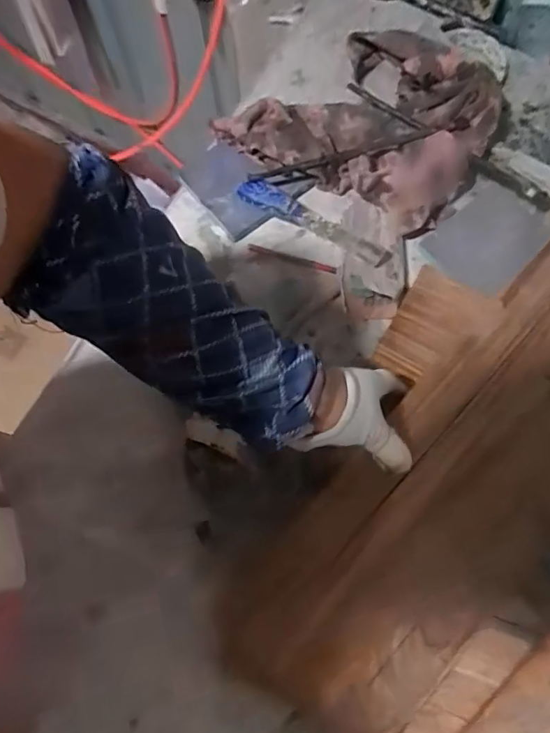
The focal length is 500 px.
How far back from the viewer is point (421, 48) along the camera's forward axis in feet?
1.890

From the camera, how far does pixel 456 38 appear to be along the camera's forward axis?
648mm

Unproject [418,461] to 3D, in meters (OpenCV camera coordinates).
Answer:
(0.127, 0.085, 0.433)

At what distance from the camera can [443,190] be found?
0.575 m

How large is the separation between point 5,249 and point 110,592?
0.313m

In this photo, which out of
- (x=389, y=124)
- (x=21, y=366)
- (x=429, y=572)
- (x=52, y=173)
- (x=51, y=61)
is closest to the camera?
(x=52, y=173)

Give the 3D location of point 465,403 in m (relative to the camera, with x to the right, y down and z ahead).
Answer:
(0.174, 0.035, 0.448)

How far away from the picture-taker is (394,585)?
0.403m

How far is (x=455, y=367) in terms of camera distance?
1.487ft

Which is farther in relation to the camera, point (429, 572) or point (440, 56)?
point (440, 56)

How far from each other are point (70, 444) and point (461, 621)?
39.7 cm

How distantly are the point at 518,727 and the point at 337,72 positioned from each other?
2.373 feet

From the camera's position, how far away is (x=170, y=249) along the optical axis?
1.072 feet

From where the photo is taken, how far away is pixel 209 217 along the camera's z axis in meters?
0.587

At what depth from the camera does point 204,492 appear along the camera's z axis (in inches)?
17.66

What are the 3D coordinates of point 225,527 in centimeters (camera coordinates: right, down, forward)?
(-4.5, 14.8, 45.1)

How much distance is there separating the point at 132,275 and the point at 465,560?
346 mm

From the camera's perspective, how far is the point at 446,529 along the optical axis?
1.369 feet

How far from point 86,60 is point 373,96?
84.8 centimetres

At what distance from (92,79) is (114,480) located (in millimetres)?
1079

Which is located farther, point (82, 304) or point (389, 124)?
point (389, 124)

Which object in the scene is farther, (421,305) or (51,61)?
(51,61)

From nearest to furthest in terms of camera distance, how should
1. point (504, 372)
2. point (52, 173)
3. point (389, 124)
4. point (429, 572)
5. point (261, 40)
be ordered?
point (52, 173) < point (429, 572) < point (504, 372) < point (389, 124) < point (261, 40)
